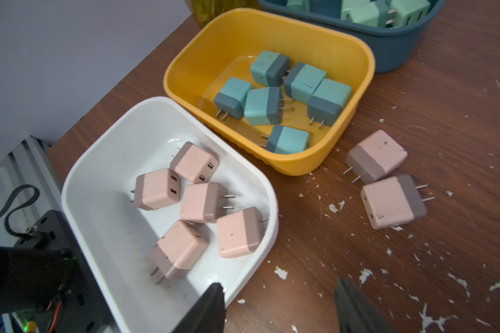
how far sideways is the white tray located at x=164, y=100 from the tool tip
A rough figure will do. Write numbers in words. -> Fourteen centimetres left.
Does the TCP fall short of the white tray located at x=164, y=100 after 50 centimetres along its heading? True or false? -> False.
